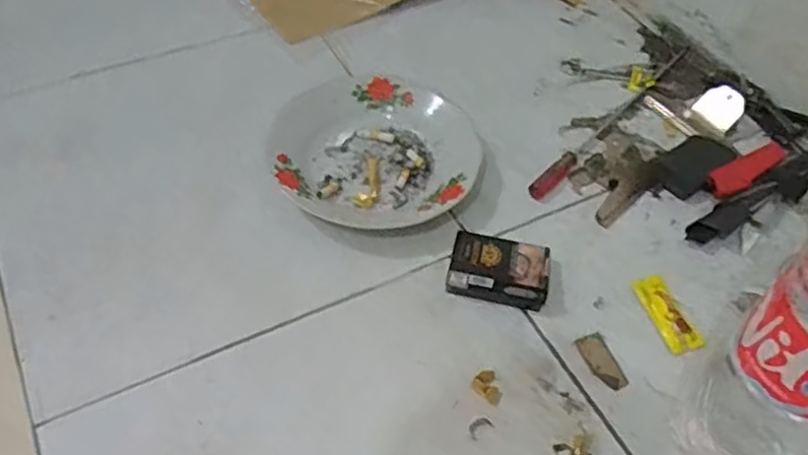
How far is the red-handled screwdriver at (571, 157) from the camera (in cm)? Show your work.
Edge pixels: (533, 198), (684, 48)
Actual size across the view ≈ 24.4 cm
Apparent size = √((684 - 533)² + (198 - 48)²) = 213 px
Focal length ≈ 700 px
Depth = focal length · actual size / apparent size = 700 · 24.4 / 213 = 80.2 cm
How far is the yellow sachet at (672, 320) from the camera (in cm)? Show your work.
Edge pixels: (643, 277), (690, 351)
Actual size across the view ≈ 7.9 cm
Apparent size = √((690 - 643)² + (351 - 277)²) = 88 px
Depth = focal length · actual size / apparent size = 700 · 7.9 / 88 = 62.8 cm
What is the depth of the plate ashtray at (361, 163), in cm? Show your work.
Edge pixels: (265, 149), (483, 149)
Actual size across the view ≈ 22.4 cm
Apparent size = 483 - 265 = 218 px
Depth = focal length · actual size / apparent size = 700 · 22.4 / 218 = 71.9 cm
